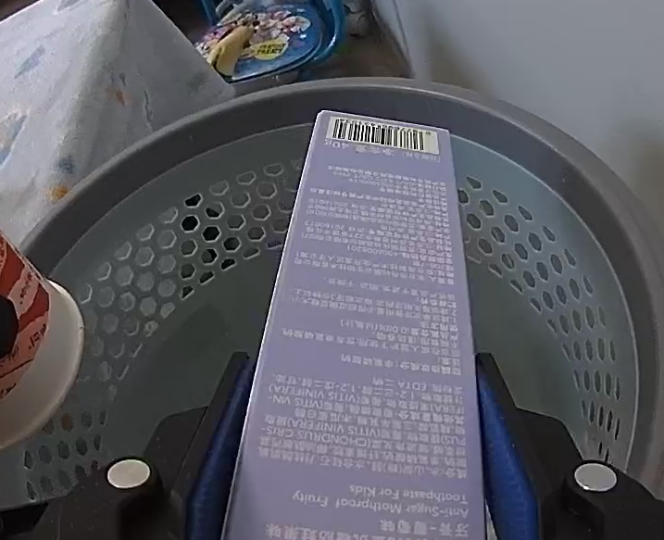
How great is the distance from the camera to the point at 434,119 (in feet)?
0.751

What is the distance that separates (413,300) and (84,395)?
193mm

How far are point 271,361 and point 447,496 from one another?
4.1 centimetres

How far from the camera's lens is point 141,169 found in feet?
0.817

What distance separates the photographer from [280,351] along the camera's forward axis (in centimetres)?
11.0

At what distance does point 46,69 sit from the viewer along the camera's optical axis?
0.425 metres

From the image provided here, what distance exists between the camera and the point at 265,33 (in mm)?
898

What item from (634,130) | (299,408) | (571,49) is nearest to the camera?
(299,408)

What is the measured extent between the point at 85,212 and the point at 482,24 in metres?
0.366

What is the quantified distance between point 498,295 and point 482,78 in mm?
312

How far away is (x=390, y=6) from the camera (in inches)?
33.44

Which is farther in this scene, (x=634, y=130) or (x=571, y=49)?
(x=571, y=49)

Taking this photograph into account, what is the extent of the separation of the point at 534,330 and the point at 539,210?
2.64 inches

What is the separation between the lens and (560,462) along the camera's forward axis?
81mm

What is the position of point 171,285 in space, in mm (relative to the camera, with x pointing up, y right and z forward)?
(-9, -83, 289)

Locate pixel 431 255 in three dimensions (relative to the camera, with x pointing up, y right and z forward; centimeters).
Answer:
(0.3, 2.3, 13.3)

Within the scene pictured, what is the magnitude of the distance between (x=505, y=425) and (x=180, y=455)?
54 mm

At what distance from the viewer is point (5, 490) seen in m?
0.176

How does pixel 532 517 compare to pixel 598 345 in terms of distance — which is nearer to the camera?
pixel 532 517

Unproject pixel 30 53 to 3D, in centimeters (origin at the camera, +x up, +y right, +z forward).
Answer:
(20.4, -29.8, 47.0)

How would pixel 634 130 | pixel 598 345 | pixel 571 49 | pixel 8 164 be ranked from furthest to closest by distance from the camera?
pixel 8 164 > pixel 571 49 > pixel 634 130 > pixel 598 345

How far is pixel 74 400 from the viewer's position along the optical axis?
241mm

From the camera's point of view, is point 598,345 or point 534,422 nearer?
point 534,422
